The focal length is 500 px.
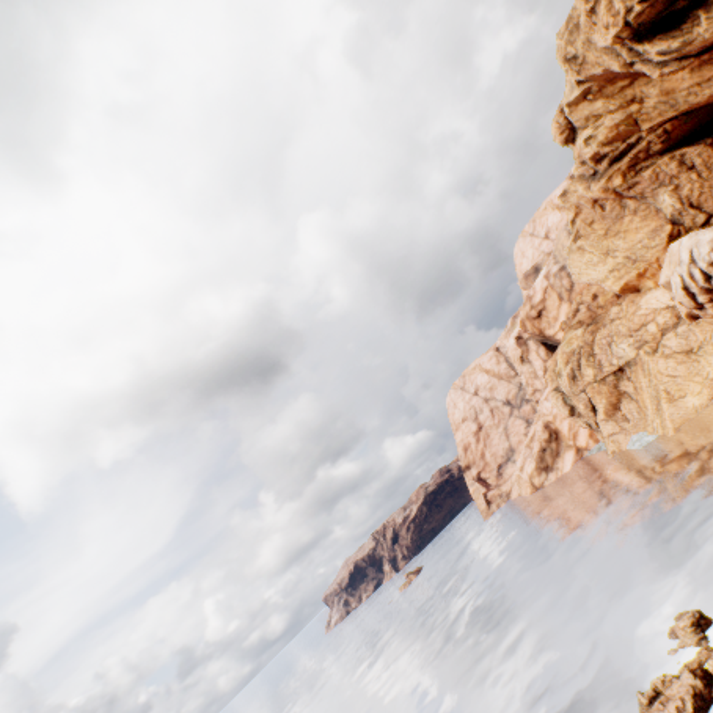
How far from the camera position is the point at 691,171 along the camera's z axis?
157 ft

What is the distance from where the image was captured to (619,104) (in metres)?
46.0

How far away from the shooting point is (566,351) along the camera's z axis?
234 feet

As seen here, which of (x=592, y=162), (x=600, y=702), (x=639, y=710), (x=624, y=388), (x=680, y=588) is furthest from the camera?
(x=624, y=388)

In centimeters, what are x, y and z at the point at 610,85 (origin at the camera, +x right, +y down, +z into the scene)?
(2207, -2309, 4408)

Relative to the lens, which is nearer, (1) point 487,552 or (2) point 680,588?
(2) point 680,588

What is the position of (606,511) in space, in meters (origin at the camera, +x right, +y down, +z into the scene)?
(24.72, 15.30, 46.76)

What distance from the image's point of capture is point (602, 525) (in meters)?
44.7

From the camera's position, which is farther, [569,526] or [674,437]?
[569,526]

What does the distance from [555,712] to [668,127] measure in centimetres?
4915

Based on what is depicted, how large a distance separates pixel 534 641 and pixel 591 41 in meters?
46.0

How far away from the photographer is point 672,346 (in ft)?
179

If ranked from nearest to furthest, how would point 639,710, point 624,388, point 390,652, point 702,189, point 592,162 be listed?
point 639,710 < point 702,189 < point 592,162 < point 624,388 < point 390,652

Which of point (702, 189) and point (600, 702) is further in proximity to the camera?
point (702, 189)

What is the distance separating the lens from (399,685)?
178 ft

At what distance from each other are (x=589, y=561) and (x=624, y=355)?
102 feet

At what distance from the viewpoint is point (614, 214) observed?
59.3 m

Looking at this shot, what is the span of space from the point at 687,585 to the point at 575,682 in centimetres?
846

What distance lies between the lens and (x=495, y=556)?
68806 millimetres

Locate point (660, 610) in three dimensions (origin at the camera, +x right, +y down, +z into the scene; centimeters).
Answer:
(1713, 1429, 2613)

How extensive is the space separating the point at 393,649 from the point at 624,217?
6717 cm

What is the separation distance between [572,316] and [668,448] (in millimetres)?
33366

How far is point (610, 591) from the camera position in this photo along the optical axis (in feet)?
107
